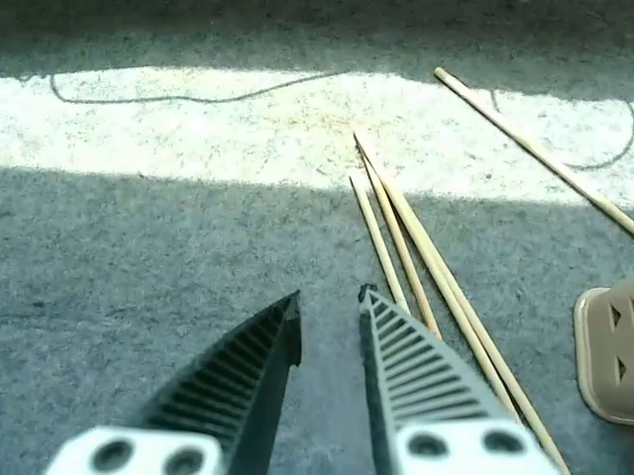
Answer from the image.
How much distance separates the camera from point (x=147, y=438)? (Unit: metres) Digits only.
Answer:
0.076
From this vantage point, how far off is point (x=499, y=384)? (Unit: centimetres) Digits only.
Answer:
23.7
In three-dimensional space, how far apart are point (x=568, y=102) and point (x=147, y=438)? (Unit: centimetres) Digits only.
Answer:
33.9
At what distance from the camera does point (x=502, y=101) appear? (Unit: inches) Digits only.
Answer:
12.3
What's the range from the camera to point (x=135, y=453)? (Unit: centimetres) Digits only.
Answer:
7.3
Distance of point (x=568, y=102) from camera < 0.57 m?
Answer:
Yes
